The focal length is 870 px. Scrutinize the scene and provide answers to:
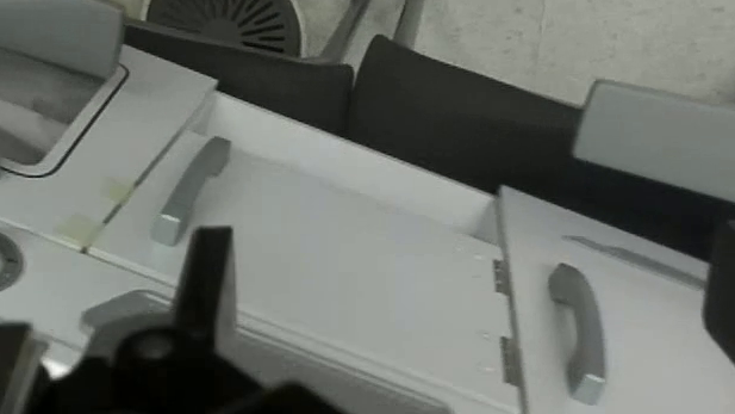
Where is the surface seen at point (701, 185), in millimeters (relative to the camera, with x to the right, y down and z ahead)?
(202, -14, 545)

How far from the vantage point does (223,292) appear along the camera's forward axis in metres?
0.131

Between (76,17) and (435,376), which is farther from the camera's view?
(76,17)

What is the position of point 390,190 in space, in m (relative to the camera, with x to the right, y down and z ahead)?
(0.017, -0.013, 0.669)

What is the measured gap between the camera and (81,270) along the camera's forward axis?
1.418 feet

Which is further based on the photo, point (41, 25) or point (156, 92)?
point (156, 92)

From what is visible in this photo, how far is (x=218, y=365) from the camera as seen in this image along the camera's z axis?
0.362 feet

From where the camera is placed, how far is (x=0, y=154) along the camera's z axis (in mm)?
501

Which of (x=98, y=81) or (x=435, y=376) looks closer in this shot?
(x=435, y=376)

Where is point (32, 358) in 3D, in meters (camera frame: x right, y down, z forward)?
(-0.043, 0.019, 0.111)

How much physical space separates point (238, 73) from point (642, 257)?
359 millimetres

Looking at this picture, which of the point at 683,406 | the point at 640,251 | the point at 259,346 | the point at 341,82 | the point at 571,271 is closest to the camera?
the point at 259,346

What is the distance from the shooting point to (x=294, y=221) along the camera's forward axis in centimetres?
55.7

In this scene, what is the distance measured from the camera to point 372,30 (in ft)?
3.892

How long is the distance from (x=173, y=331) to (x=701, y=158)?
18.92 inches

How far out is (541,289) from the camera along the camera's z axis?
58.6cm

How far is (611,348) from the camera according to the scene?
551mm

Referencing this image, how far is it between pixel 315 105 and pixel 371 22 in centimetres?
44.8

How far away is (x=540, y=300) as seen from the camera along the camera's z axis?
0.573 meters

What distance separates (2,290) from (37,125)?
18.5 centimetres

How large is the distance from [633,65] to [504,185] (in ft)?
1.777

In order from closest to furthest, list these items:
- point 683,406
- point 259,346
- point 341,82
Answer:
1. point 259,346
2. point 683,406
3. point 341,82

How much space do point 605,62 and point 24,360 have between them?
1158 millimetres
